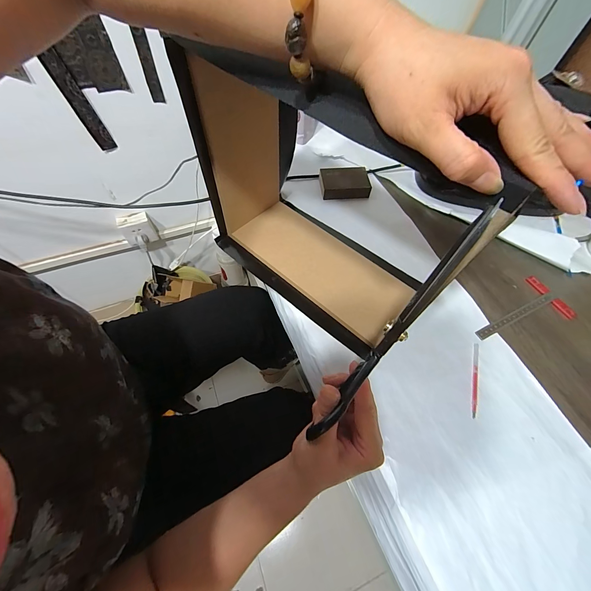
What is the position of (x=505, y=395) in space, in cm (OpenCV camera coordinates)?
(28.3, 13.5, 37.7)

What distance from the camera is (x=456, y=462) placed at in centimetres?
33.4

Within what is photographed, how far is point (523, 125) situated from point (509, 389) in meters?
0.360

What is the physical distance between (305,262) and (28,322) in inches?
13.77

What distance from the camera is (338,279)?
457 mm

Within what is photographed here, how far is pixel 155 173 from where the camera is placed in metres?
0.770

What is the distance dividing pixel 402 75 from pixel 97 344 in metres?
0.318

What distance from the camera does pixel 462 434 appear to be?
1.145ft

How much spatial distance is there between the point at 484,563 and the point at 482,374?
206 mm

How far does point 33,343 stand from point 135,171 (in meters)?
0.697

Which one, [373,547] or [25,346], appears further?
[373,547]

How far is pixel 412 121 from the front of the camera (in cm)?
16.3

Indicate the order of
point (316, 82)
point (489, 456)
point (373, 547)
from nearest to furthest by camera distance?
point (316, 82) → point (489, 456) → point (373, 547)

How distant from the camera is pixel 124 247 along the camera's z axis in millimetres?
909

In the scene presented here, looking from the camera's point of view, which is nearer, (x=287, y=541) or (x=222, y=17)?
(x=222, y=17)

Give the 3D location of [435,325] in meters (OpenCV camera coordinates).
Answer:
(0.216, 0.047, 0.429)

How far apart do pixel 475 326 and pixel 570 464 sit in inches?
7.46

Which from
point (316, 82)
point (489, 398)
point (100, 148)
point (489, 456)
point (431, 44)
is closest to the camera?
point (431, 44)

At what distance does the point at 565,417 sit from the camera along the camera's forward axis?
36.6 centimetres

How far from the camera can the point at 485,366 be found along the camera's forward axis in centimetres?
39.8

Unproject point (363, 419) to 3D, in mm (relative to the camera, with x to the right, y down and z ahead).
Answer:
(64, 115, 259)

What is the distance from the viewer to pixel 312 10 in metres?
0.165
